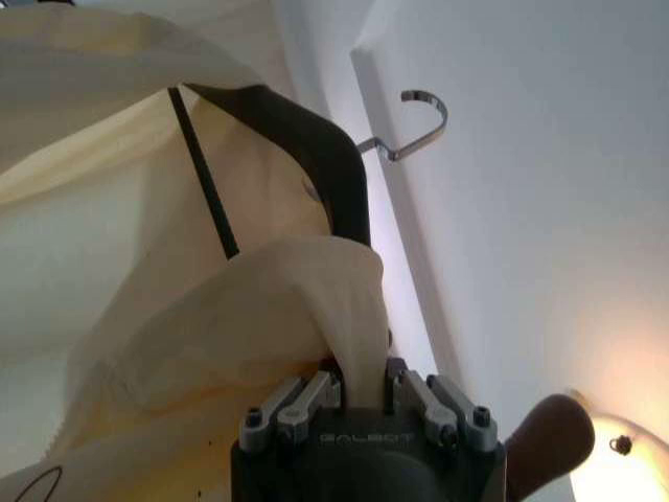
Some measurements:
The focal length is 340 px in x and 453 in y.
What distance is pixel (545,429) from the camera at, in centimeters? roughly 54.9 centimeters
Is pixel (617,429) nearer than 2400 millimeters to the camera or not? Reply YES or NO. YES
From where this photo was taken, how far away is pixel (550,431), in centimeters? roughly 54.4 centimeters
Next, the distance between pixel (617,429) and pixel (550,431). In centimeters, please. roughly 74.9 centimeters
